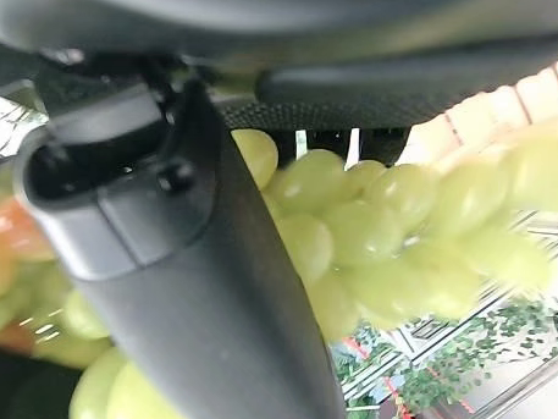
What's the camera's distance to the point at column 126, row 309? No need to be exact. About 61 millimeters.
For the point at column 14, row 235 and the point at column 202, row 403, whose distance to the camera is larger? The point at column 14, row 235, by depth.
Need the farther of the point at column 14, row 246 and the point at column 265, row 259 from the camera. The point at column 14, row 246 is further away.
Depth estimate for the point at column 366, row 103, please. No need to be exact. 74 millimeters or so.
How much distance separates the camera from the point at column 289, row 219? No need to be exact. 97 millimeters from the camera.
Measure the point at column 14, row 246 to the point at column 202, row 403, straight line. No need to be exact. About 74 millimeters apart.
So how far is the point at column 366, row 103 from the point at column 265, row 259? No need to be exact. 37 millimeters or so.
